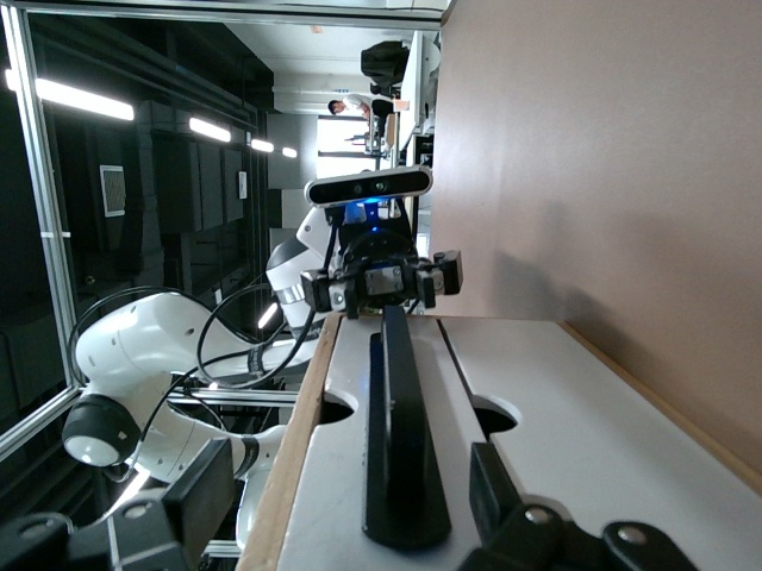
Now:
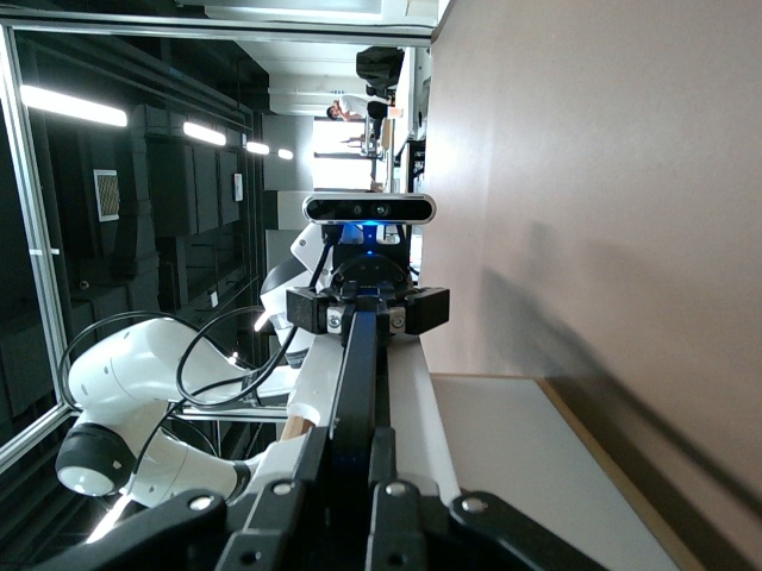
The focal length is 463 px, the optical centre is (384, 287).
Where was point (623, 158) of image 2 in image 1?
[645, 85]
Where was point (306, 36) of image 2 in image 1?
[313, 18]
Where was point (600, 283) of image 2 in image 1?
[621, 213]
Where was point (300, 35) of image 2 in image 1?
[307, 17]
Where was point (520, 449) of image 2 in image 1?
[544, 369]
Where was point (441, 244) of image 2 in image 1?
[450, 223]
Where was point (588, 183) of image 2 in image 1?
[608, 120]
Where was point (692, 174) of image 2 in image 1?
[718, 78]
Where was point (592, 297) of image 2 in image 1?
[612, 229]
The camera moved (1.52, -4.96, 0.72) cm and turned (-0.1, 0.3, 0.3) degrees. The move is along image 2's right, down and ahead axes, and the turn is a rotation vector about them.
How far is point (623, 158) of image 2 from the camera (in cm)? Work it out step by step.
In image 1: (645, 85)
Lens distortion: small
With the camera's turn undone = (645, 85) rotated by (0.1, -0.3, -0.3) degrees = (641, 83)
Disparity in y = 83 - 158 = -75 px
Pixels from centre = 83 - 287 = -204 px
Depth = (focal length · move down - pixels from centre · move ahead) / disparity = (463 · (-4.96) - (-204) · 0.72) / (-75) = (-2296.48 - (-146.88)) / (-75) = -2149.6 / (-75) = 28.7 cm
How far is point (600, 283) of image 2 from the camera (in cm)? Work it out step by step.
In image 1: (621, 213)
Lens distortion: small
With the camera's turn undone = (621, 213) rotated by (0.1, -0.3, -0.3) degrees = (618, 211)
Disparity in y = 211 - 283 = -72 px
Pixels from centre = 211 - 287 = -76 px
Depth = (focal length · move down - pixels from centre · move ahead) / disparity = (463 · (-4.96) - (-76) · 0.72) / (-72) = (-2296.48 - (-54.72)) / (-72) = -2241.76 / (-72) = 31.1 cm
